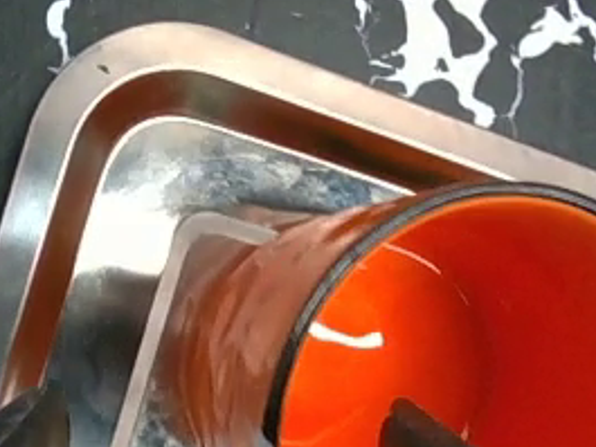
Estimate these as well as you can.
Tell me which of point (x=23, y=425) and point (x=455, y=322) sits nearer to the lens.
point (x=23, y=425)
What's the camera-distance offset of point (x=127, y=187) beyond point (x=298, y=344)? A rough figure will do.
approx. 3in
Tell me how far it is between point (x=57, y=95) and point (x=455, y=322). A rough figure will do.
approx. 4in
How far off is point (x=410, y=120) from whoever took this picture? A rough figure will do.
approx. 9in
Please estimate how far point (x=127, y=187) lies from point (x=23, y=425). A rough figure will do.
approx. 4in
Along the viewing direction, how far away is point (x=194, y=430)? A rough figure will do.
approx. 8in
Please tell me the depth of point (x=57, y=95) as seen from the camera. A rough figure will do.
approx. 8in
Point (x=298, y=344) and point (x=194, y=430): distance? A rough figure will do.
approx. 4in
